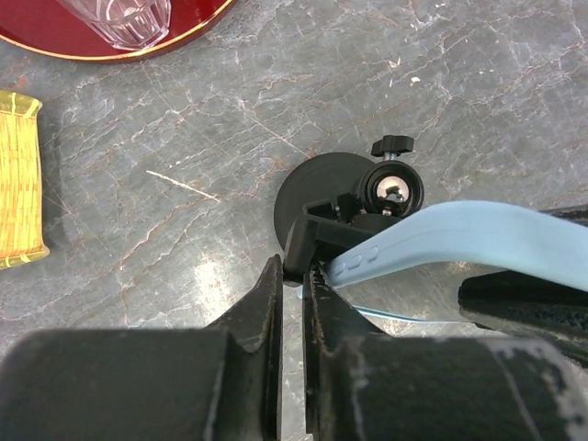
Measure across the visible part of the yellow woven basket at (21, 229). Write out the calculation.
Physical size ≈ 13.0 cm
Opposite edges: (24, 96), (24, 262)
Size in pixels = 262 - 96 = 166 px
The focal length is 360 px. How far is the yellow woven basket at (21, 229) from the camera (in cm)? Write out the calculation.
Distance = focal length × physical size / size in pixels = 360 × 13.0 / 166 = 28.2 cm
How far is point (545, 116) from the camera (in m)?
0.338
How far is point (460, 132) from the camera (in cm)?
33.2
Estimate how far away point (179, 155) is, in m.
0.316
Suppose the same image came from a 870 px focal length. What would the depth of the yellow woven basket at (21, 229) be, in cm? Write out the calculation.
Distance = focal length × physical size / size in pixels = 870 × 13.0 / 166 = 68.1 cm
